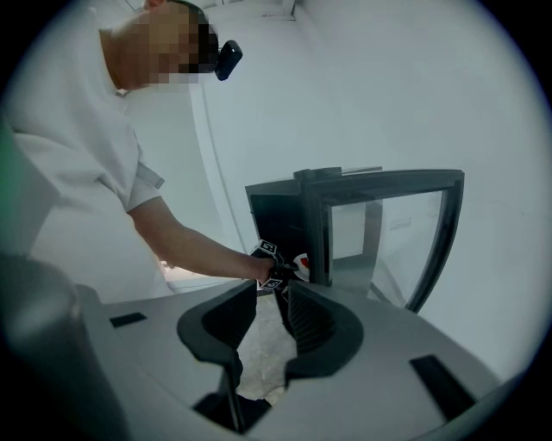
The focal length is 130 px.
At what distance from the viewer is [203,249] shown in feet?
0.942

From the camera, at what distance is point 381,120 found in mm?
658

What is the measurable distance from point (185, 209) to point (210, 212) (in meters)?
0.238

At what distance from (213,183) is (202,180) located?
0.131m

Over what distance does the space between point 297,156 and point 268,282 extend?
0.755 m

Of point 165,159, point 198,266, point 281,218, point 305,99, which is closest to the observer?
point 198,266

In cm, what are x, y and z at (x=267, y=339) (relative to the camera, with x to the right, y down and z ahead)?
(-6.2, 91.2, 76.7)

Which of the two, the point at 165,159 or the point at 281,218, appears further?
the point at 165,159

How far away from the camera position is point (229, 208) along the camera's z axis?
0.892 meters

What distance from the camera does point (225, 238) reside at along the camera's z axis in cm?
102.8

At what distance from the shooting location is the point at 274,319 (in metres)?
0.926

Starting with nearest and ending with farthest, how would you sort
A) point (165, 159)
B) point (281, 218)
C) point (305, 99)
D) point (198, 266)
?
point (198, 266) → point (281, 218) → point (305, 99) → point (165, 159)

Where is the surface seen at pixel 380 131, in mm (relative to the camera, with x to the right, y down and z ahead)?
(766, -639, 694)

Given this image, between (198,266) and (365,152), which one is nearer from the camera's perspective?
(198,266)

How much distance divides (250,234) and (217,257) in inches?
25.99

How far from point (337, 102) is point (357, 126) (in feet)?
0.693

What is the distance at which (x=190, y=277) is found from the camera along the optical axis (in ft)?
3.741

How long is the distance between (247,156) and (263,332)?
1306 mm

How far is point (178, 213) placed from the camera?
945mm

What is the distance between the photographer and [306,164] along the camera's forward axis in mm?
815

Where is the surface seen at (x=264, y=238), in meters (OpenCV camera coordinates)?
(-0.052, 0.088, 0.574)

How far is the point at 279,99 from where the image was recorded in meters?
0.677

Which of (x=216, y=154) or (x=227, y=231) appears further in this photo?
(x=227, y=231)
